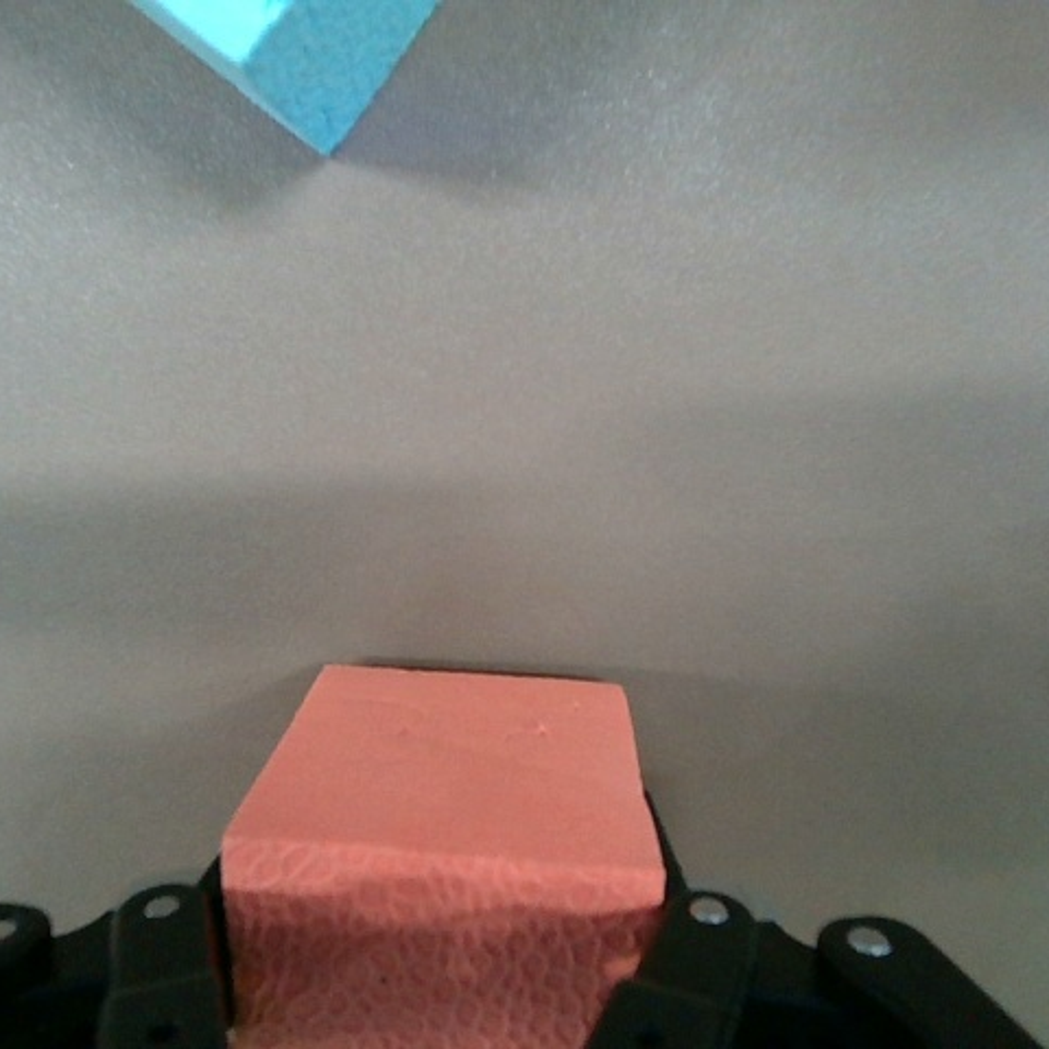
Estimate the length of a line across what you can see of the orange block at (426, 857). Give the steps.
Actual size ≈ 6.0 cm
Endpoints: (224, 857), (661, 857)
Size in the image = 661 − 224 = 437 px
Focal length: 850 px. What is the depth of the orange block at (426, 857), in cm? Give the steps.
Distance from the camera = focal length × actual size / size in the image = 850 × 6.0 / 437 = 11.7 cm
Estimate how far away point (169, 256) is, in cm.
15.8
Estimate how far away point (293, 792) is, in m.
0.127
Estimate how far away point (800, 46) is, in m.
0.153
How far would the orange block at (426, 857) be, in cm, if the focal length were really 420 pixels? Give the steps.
Distance from the camera = focal length × actual size / size in the image = 420 × 6.0 / 437 = 5.8 cm
